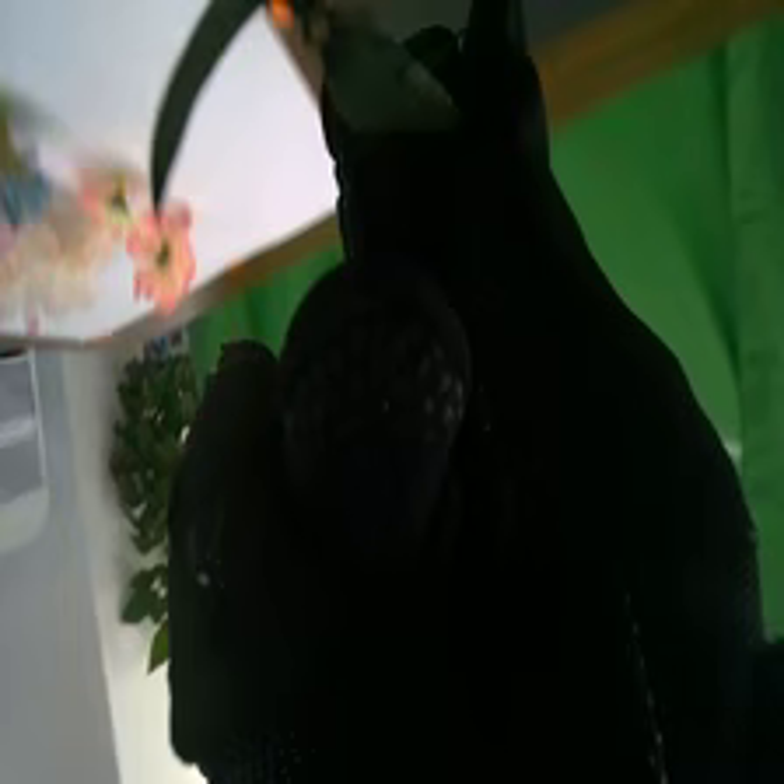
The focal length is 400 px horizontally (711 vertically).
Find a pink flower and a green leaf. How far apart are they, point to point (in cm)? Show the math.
Pink flower: at (159, 243), depth ≈ 27.3 cm
Green leaf: at (159, 652), depth ≈ 277.5 cm
Gap across the image ≈ 187.0 cm
Depth gap = 277.5 − 27.3 = 250.2 cm
Total distance = √(gap across the image² + depth gap²) = √(187.0² + 250.2²) = 312.4 cm
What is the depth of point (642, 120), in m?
0.969
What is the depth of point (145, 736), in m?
2.616
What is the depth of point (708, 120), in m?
0.975
